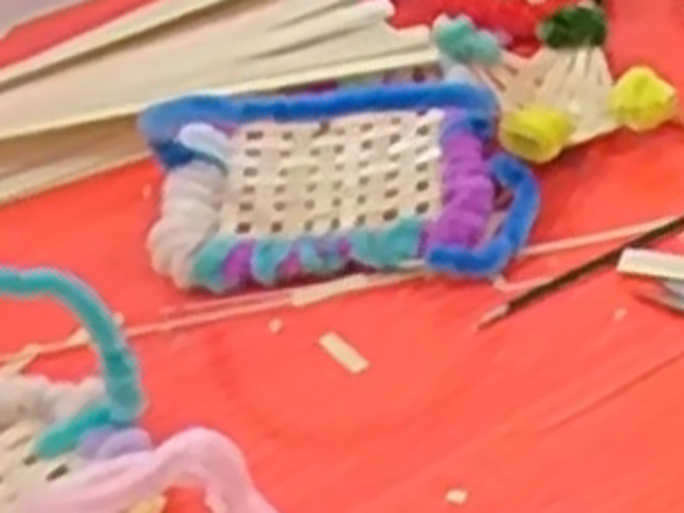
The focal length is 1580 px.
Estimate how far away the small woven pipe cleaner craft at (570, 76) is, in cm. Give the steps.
Edges: (433, 24), (676, 111)
Physical size ≈ 7.5 cm
Size in the image = √((676 - 433)² + (111 - 24)²) = 258 px
Depth = focal length × physical size / size in the image = 1580 × 7.5 / 258 = 45.9 cm
